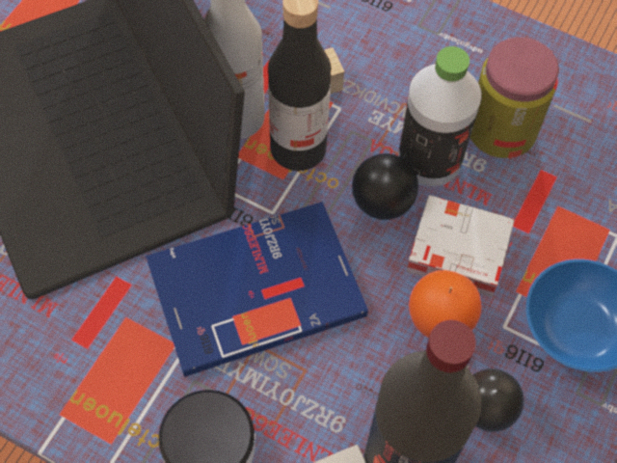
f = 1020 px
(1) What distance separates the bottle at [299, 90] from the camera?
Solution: 93.5 cm
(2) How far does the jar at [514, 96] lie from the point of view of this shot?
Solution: 97.5 cm
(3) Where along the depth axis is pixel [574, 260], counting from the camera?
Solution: 98.1 cm
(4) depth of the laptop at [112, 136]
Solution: 106.0 cm
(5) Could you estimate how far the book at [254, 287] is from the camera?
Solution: 98.0 cm
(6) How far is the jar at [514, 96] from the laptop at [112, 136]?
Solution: 41.3 cm
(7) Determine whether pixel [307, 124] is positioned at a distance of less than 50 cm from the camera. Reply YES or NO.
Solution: NO
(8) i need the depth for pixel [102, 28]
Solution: 112.7 cm
